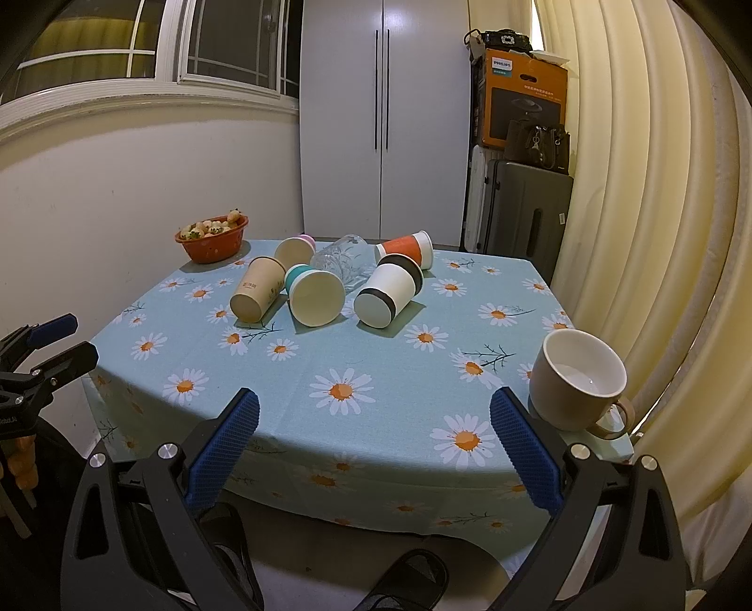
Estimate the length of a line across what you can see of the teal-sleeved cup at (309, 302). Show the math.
Real size ~ 7.4 cm
Edge pixels: (302, 324), (321, 270)
Apparent size = sqrt((321 - 302)**2 + (324 - 270)**2) = 57 px
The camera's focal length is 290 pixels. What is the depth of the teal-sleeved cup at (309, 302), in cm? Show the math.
Distance from the camera = focal length * real size / apparent size = 290 * 7.4 / 57 = 37.6 cm
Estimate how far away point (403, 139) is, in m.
1.43
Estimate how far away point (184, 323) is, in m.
0.38
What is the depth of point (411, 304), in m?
0.43
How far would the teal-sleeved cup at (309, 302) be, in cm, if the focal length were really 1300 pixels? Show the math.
Distance from the camera = focal length * real size / apparent size = 1300 * 7.4 / 57 = 168.8 cm
